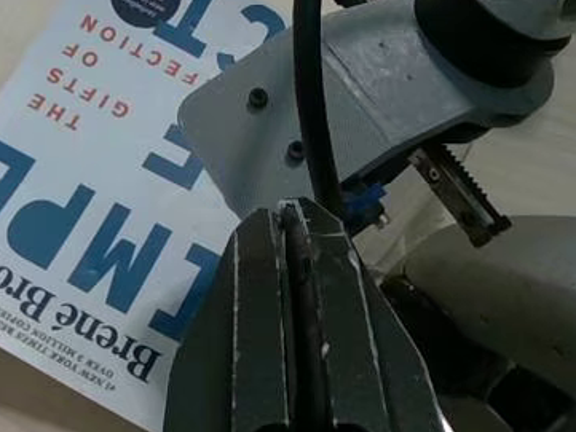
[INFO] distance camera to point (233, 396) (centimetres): 6.8
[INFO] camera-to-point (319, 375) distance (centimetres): 7.2
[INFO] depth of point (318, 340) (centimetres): 7.5
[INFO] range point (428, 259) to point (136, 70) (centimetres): 20.8
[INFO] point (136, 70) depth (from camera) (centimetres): 31.1
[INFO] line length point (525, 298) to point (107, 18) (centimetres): 24.5
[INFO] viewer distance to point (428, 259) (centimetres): 40.7
